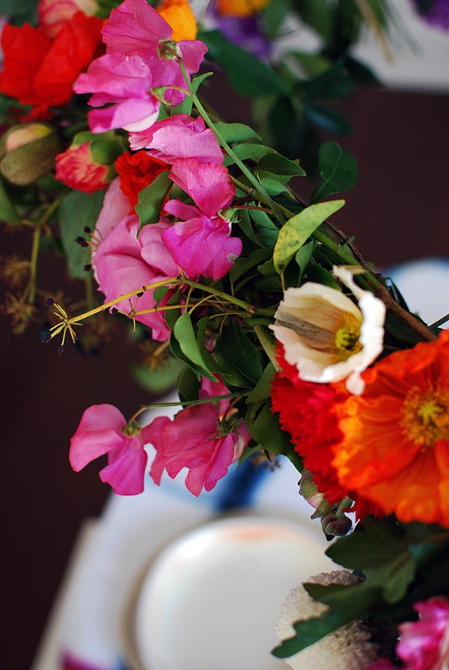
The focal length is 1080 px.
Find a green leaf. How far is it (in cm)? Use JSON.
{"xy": [330, 618], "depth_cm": 41.9}
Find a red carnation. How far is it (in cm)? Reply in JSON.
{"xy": [311, 428], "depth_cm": 43.1}
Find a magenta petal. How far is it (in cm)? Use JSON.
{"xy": [179, 140], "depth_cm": 47.0}
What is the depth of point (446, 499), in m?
0.404
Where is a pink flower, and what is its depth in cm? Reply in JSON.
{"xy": [135, 269], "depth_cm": 50.8}
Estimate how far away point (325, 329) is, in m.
0.452
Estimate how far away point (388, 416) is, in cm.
43.6
